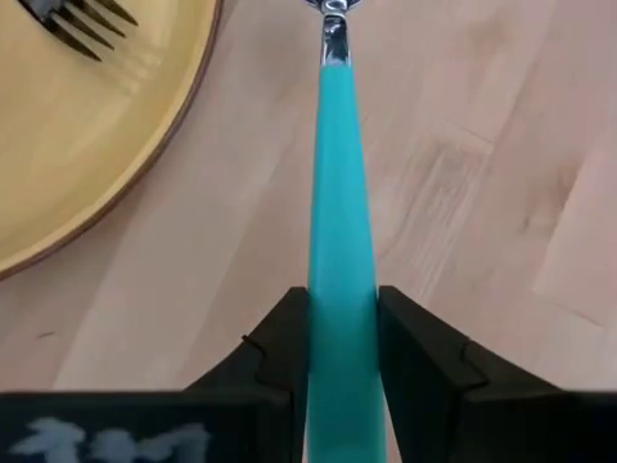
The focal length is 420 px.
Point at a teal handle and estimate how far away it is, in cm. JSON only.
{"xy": [346, 418], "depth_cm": 9.4}
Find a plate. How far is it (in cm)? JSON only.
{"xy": [32, 127], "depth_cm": 16.5}
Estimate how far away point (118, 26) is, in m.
0.168
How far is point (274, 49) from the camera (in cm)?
18.9
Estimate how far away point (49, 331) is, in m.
0.172
